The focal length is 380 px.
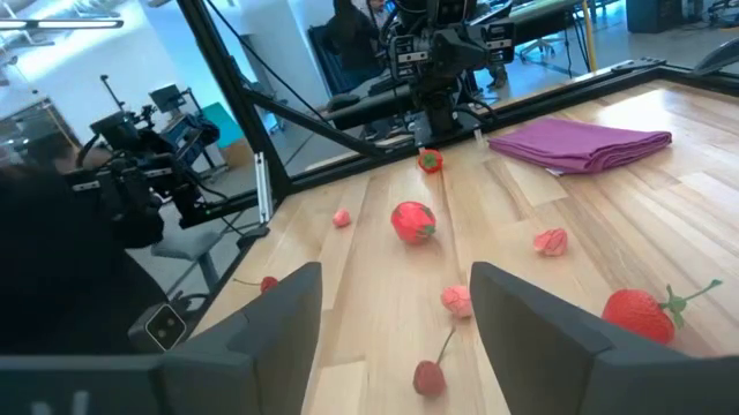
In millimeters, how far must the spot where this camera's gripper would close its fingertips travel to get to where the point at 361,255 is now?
367

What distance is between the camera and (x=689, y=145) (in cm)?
42.1

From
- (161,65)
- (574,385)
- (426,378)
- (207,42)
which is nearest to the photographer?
(574,385)

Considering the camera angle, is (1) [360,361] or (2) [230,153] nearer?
(1) [360,361]

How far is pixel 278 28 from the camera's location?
15.846 ft

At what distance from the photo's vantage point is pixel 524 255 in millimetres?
361

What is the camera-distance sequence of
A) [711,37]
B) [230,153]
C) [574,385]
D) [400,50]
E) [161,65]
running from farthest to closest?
[230,153] → [161,65] → [711,37] → [400,50] → [574,385]

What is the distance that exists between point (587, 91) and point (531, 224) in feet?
1.33

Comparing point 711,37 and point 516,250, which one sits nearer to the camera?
point 516,250

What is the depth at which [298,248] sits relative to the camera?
0.56 m

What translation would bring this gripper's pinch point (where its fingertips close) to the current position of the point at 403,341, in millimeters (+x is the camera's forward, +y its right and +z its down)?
(211, 21, 96)

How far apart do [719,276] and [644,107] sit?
0.38m

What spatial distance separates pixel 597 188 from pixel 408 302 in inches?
9.83

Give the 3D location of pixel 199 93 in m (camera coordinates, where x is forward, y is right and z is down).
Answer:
(4.489, -2.026, -1.379)

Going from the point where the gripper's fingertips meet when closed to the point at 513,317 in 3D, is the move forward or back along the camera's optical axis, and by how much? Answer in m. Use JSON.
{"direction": "back", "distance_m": 0.028}

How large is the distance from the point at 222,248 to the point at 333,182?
0.25 meters

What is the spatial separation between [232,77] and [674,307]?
28.94 inches

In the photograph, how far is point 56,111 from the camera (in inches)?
156.04

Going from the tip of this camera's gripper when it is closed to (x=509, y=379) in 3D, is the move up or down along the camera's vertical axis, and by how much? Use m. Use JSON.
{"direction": "down", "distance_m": 0.021}

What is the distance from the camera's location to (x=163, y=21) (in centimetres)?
422.8

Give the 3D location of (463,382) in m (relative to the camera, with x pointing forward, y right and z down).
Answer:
(0.265, 0.069, 0.124)

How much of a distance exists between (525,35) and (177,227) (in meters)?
0.97

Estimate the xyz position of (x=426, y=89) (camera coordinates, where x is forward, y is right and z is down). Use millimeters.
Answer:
(682, 109, -217)

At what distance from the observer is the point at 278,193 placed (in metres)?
0.80

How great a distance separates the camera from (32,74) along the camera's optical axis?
12.462 ft

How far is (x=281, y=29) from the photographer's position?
4.83 m

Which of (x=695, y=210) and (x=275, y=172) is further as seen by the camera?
(x=275, y=172)
